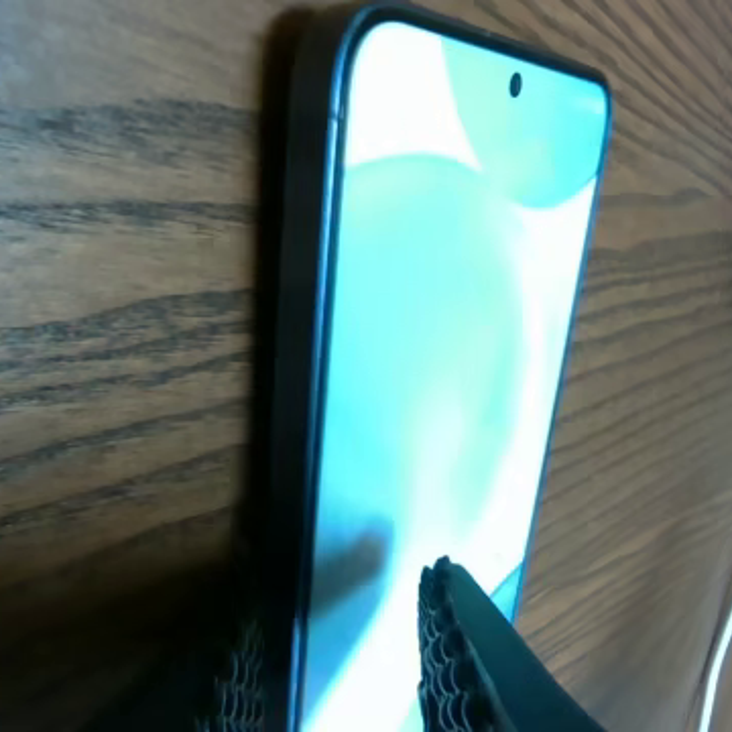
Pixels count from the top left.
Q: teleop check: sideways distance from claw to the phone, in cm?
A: right by 1.6
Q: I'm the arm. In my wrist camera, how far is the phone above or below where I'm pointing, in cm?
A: up by 6.2
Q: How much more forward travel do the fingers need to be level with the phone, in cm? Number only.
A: 1.9
